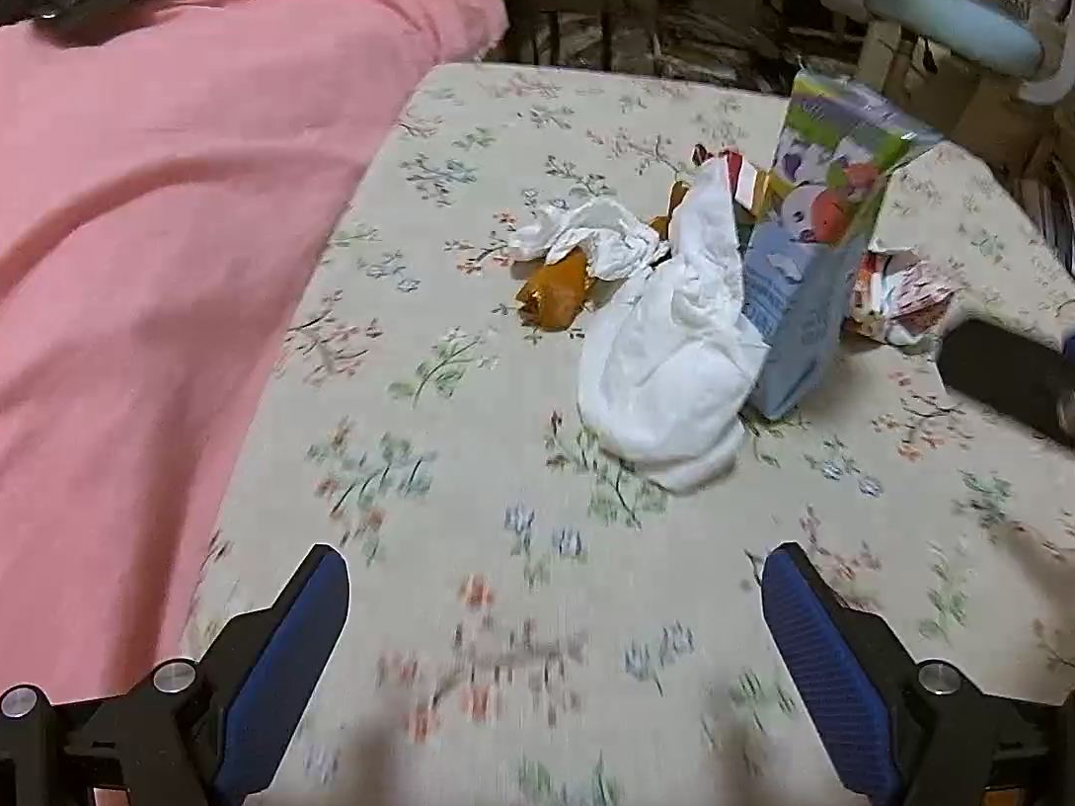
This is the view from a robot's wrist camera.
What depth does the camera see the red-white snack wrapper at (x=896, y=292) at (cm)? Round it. Depth: 27 centimeters.
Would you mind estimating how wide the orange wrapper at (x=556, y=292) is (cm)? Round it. Around 3 centimeters, I'd say.
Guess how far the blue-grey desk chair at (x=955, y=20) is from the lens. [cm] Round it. Maybe 52 centimeters.
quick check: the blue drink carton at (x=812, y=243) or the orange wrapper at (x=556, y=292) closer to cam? The blue drink carton, it seems.
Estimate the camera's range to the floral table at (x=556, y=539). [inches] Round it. It's about 8 inches away.
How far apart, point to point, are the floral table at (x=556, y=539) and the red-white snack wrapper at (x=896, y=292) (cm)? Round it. Just about 21 centimeters.
